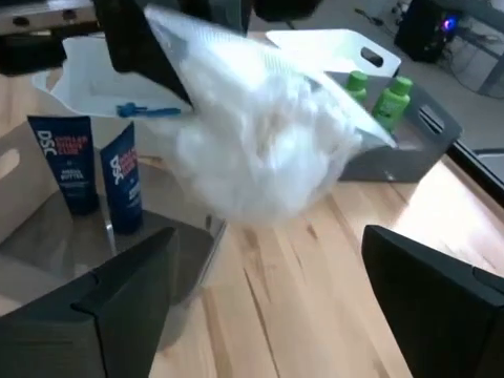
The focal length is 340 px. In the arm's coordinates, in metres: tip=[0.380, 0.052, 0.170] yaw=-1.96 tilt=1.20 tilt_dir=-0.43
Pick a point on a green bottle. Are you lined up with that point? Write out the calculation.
Green bottle: at (393, 100)
Spot straight below the gripper: below the image
Gap right in the image: about 0.192 m
Gap up in the image: about 0.331 m
Image right, in the arm's axes = (cos(yaw), sin(yaw)) = (cos(-1.96), sin(-1.96)) = (-0.379, -0.925)
Image up, in the arm's axes = (-sin(yaw), cos(yaw)) = (0.925, -0.379)
Move = gap right * image right + gap up * image up = 0.192 * (-0.379, -0.925) + 0.331 * (0.925, -0.379) = (0.233, -0.303) m
New position = tip + move = (0.380, 0.052) + (0.233, -0.303) = (0.613, -0.251) m
Length of the move = sqrt(0.233^2 + (-0.303)^2) = 0.382 m
Lined up (within 0.02 m)? 0.382 >= 0.02, so no
